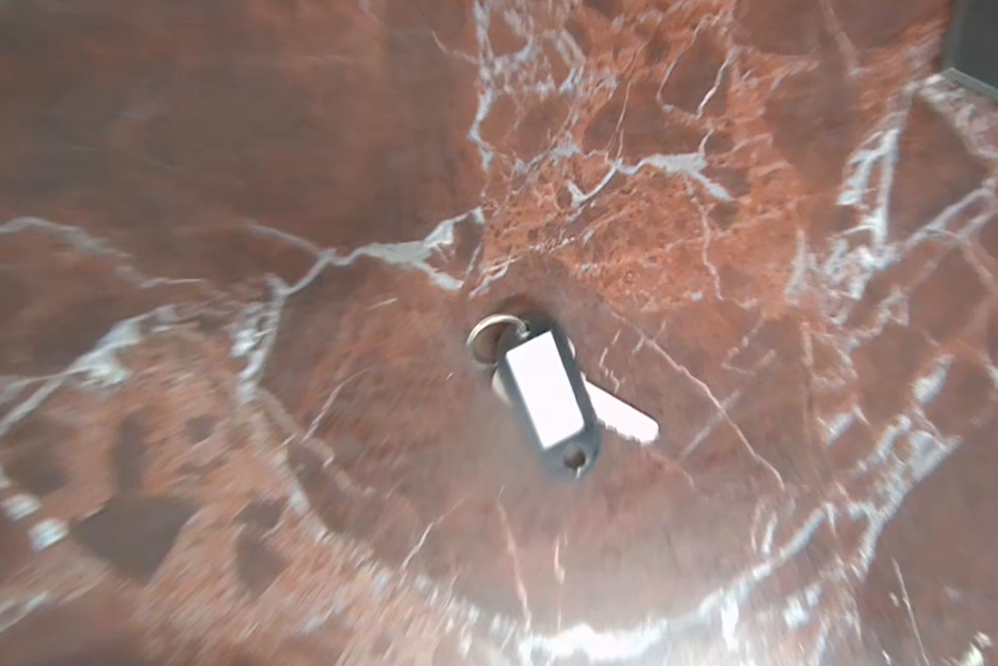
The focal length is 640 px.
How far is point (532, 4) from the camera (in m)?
0.189
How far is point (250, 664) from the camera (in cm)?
18.1
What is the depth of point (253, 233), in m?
0.178
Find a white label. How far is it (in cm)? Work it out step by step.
Pixel: (533, 361)
Edge pixels: (527, 341), (568, 437)
Apparent span = √((568 - 527)² + (437 - 341)²) = 104 px
Actual span ≈ 3.0 cm
Depth = focal length × actual span / apparent span = 640 × 3.0 / 104 = 18.5 cm
